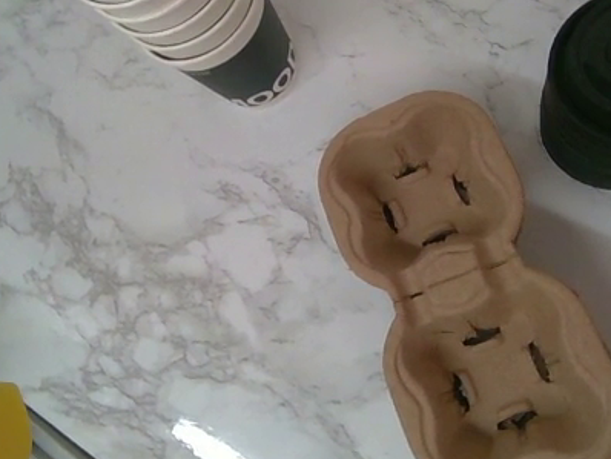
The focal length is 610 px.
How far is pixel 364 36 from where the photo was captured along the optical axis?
0.442m

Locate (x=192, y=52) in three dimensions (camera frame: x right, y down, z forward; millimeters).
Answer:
(-66, -104, 349)

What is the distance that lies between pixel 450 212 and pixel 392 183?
40 mm

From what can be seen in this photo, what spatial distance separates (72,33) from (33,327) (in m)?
0.260

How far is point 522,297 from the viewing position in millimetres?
315

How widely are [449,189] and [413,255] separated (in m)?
0.048

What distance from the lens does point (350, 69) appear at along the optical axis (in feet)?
1.443

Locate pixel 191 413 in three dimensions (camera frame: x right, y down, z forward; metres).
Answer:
(-0.079, 0.127, 0.430)

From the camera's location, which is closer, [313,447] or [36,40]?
[313,447]

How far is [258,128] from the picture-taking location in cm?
45.5

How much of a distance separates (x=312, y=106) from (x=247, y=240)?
0.109 m

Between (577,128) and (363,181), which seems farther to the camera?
(363,181)

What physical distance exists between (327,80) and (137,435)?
28.9 cm

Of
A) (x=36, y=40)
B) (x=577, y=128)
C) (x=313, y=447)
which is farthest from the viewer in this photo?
(x=36, y=40)

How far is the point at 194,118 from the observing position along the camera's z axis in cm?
47.7

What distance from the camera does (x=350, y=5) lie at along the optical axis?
45.0cm

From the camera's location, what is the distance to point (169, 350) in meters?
0.445

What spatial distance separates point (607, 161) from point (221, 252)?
0.860 ft

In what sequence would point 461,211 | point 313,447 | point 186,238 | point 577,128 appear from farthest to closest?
point 186,238
point 313,447
point 461,211
point 577,128

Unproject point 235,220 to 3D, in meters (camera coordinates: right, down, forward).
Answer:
(-0.051, -0.007, 0.447)

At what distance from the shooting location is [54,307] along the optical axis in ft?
1.590

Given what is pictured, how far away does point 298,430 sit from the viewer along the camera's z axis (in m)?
0.403
